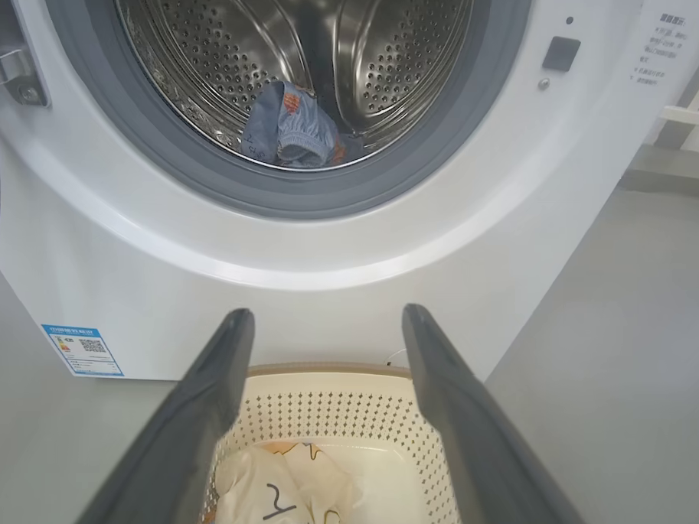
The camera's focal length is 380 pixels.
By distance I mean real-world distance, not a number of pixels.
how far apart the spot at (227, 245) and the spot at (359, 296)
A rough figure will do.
From the spot at (227, 245) to the spot at (359, 296) it is 146 mm.
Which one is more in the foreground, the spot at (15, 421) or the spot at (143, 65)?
Between the spot at (15, 421) and the spot at (143, 65), the one closer to the camera is the spot at (143, 65).
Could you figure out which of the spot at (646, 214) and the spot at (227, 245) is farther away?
Of the spot at (646, 214) and the spot at (227, 245), the more remote from the camera is the spot at (646, 214).
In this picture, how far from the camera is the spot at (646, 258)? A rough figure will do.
Measured from the camera, the spot at (646, 258) is 881 mm away.
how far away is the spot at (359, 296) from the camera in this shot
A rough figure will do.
The distance from the camera to the spot at (359, 296) is 403 mm.
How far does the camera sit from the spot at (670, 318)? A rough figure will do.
The distance between the lens and the spot at (670, 318) is 735 mm.
